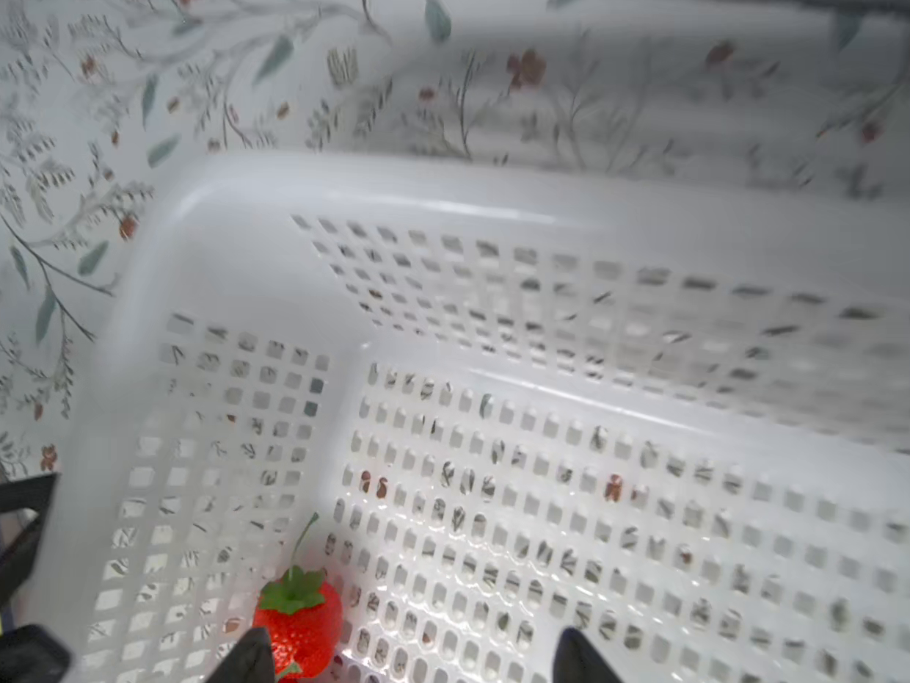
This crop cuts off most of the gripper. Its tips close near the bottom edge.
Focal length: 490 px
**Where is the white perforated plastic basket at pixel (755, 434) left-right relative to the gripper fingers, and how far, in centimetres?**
Maybe 12.3 cm right.

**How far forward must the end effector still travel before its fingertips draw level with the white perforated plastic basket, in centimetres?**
That'd be 9.2 cm.

